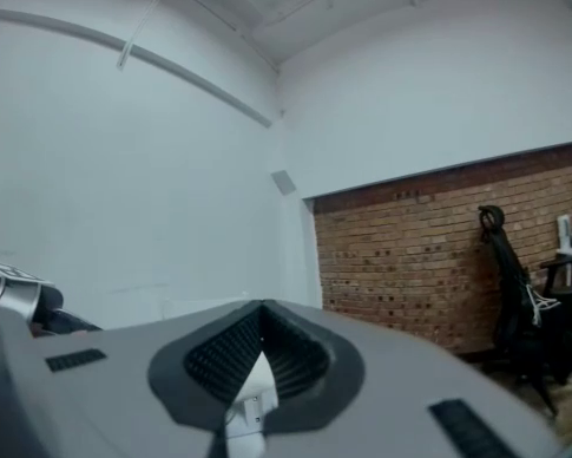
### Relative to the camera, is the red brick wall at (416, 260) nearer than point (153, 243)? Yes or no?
no

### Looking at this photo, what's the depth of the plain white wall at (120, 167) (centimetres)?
approx. 55.8 cm

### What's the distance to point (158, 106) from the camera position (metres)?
approx. 0.688 m

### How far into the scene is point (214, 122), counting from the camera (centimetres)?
approx. 101.0 cm

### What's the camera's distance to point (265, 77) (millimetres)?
approx. 1490 mm

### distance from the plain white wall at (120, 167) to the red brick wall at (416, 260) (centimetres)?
approx. 186.7 cm

